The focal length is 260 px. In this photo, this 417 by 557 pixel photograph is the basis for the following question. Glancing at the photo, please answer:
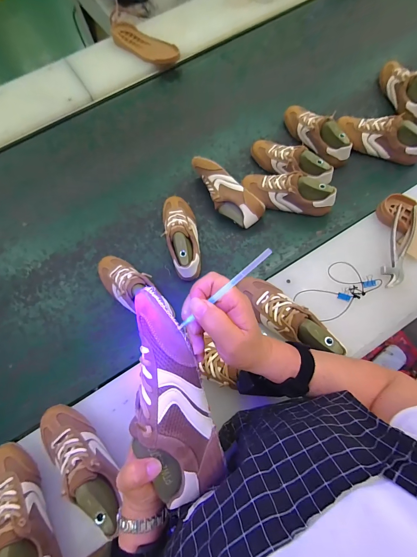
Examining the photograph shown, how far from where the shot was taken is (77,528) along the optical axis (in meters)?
0.503

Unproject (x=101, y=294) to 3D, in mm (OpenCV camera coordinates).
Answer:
(-279, 43, 688)

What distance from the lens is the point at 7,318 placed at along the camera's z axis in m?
0.679

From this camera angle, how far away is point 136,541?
0.299m

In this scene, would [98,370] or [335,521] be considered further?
[98,370]

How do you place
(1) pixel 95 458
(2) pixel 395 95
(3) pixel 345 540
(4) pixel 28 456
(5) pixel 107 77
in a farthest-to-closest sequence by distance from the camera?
(5) pixel 107 77 > (2) pixel 395 95 > (4) pixel 28 456 > (1) pixel 95 458 > (3) pixel 345 540

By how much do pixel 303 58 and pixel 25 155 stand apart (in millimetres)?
1031

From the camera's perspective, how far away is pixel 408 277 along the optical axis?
0.592m

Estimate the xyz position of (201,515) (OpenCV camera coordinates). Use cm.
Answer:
(-0.6, 20.6, 23.0)

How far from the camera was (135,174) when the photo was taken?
0.820 m

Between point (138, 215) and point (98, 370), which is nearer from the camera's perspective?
point (98, 370)

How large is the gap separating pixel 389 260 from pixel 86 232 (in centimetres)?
78.3

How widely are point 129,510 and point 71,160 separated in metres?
0.918

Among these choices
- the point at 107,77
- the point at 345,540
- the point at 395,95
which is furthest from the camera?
the point at 107,77

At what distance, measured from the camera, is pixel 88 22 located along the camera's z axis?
1547mm

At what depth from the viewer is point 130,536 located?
303 millimetres

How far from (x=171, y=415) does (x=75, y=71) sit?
46.27 inches

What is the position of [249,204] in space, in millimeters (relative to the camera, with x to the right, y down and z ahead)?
(109, -197, 707)

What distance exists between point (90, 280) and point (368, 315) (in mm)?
690

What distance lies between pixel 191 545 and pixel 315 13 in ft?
5.165

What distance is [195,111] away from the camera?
897 millimetres

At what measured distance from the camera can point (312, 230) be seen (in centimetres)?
72.7
